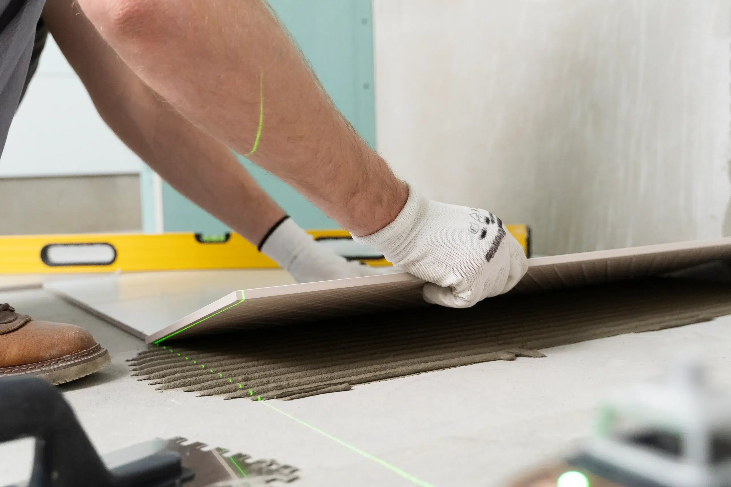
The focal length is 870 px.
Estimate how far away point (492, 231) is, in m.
0.86
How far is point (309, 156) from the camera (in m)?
0.79
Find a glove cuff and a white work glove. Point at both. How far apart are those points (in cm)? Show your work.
Glove cuff: at (397, 227), depth ≈ 85.2 cm
White work glove: at (451, 250), depth ≈ 84.8 cm
Offset across the image ≈ 5.7 cm
Depth offset = 85.2 - 84.8 = 0.4 cm
Total distance = √(offset across the image² + depth offset²) = √(5.7² + 0.4²) = 5.7 cm
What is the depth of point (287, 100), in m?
0.77
